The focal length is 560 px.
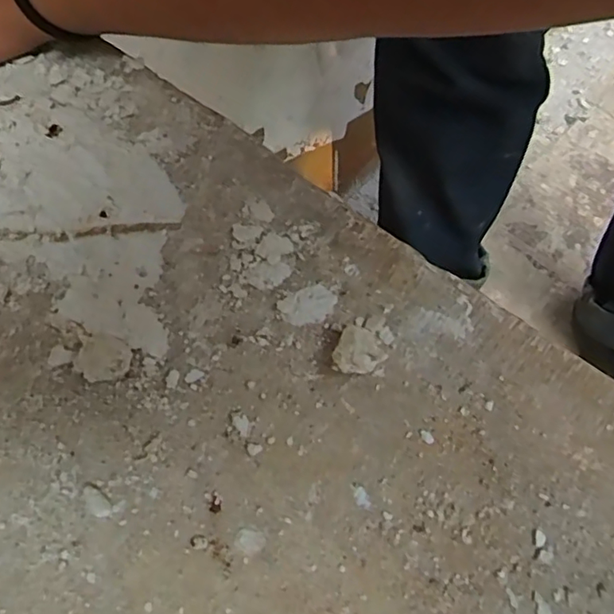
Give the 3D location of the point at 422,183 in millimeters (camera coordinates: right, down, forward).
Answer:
(112, -120, 539)

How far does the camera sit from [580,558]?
0.333 feet

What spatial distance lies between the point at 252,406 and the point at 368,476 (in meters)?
0.028

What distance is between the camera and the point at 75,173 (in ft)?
0.504

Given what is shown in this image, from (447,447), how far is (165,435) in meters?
0.058

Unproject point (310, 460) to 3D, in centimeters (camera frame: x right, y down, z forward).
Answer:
(0.1, 3.1, 11.2)

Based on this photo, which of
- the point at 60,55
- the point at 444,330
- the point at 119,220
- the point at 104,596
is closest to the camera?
the point at 104,596

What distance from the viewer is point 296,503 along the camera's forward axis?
0.108 m

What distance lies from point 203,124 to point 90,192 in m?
0.038

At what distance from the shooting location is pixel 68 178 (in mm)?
153

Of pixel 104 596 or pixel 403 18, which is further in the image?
pixel 403 18

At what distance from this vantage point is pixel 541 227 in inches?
30.73

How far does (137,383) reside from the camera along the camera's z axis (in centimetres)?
12.3

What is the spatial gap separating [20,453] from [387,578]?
0.078 metres

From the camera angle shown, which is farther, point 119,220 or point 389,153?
point 389,153

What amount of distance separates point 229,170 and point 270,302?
0.146 ft

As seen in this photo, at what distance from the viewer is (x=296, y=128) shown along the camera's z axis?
0.606 m

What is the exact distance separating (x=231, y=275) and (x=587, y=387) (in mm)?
84

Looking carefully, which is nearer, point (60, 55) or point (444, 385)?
point (444, 385)

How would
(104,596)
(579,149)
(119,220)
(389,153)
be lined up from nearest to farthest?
(104,596)
(119,220)
(389,153)
(579,149)

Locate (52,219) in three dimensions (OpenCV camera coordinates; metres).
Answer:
(-0.067, -0.023, 0.146)

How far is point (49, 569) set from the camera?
0.343 feet

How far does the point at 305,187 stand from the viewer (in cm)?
15.1
